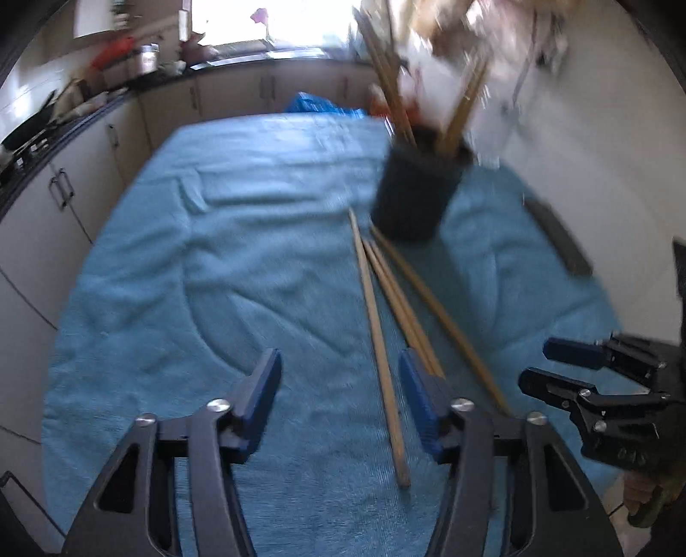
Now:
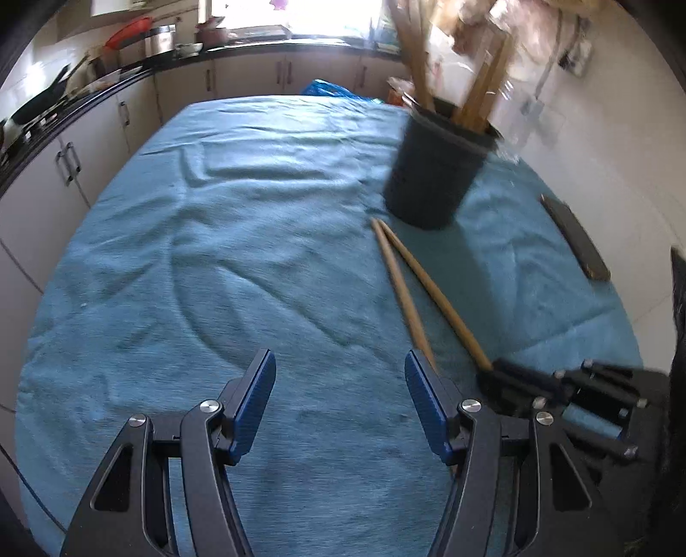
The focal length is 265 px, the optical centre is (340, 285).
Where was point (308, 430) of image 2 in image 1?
[321, 428]
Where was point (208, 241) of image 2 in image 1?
[217, 269]
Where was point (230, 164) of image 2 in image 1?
[227, 193]
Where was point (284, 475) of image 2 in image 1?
[303, 468]
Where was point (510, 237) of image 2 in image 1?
[491, 243]
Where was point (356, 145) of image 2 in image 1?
[343, 166]
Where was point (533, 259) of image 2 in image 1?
[514, 263]
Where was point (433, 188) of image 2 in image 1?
[415, 209]
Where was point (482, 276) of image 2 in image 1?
[464, 283]
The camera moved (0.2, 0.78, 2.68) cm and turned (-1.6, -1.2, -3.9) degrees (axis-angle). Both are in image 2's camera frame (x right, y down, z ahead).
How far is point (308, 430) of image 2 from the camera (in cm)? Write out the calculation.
In image 1: (321, 428)
Lens distortion: too large to triangulate
Depth by eye ~ 12.2 cm
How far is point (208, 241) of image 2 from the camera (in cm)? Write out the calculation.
In image 1: (217, 269)
Lens distortion: too large to triangulate
Depth by eye ~ 18.2 cm
